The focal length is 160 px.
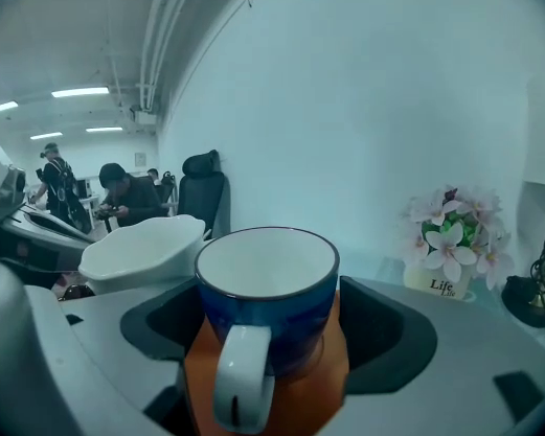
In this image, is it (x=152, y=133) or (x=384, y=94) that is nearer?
(x=384, y=94)

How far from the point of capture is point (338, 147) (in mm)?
376

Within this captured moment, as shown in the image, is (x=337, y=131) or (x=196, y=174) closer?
(x=337, y=131)

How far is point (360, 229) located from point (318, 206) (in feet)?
0.453

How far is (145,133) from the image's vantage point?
3.467 metres

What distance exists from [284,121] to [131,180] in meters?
1.255

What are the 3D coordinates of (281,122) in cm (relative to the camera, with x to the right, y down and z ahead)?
(3.4, -33.3, 49.6)

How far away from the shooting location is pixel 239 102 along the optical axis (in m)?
0.659

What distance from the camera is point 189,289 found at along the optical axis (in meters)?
0.084

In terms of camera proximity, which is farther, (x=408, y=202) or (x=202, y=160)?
(x=202, y=160)

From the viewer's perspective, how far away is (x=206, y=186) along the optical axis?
0.906 meters

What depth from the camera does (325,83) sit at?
34.4 centimetres

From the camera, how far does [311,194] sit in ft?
1.562

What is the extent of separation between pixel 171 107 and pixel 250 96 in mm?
2587

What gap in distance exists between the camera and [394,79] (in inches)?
8.76

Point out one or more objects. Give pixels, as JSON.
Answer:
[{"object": "blue cup", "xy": [266, 300]}, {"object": "bowl", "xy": [139, 247]}, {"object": "orange tray", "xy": [279, 408]}]

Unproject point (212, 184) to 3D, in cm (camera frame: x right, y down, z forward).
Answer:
(-35.0, -19.3, 87.7)

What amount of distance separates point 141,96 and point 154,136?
190.8 centimetres
